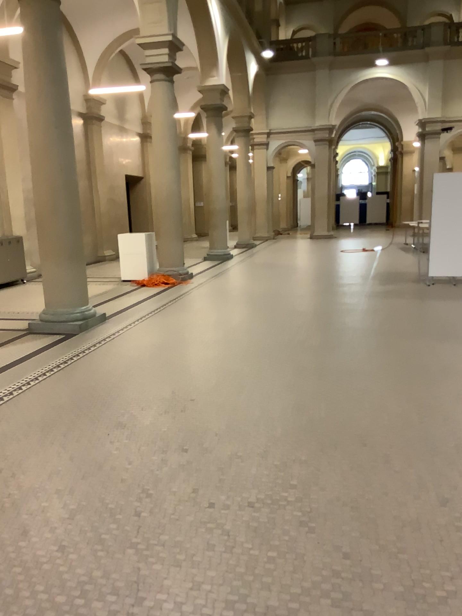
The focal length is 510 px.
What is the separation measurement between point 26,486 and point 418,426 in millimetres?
2466

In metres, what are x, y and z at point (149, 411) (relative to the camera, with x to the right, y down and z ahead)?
(-0.61, 0.83, 3.83)

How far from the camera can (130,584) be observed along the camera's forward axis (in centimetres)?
207

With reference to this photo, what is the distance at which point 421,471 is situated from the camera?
283cm

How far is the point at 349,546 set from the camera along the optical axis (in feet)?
7.36

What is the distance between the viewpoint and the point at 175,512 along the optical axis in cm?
254

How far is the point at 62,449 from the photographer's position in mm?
3242

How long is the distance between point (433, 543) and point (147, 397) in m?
2.46

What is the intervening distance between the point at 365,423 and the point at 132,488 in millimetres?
1623

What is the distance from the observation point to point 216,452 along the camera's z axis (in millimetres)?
3150

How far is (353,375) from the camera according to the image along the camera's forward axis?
4.41m

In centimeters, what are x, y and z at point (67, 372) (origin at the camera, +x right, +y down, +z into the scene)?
(-152, 67, 475)

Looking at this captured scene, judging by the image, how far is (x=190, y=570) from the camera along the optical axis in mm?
2143

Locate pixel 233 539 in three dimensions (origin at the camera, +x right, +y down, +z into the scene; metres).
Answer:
(0.02, 1.09, 2.33)

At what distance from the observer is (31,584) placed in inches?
82.2

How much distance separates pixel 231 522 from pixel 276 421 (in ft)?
3.88
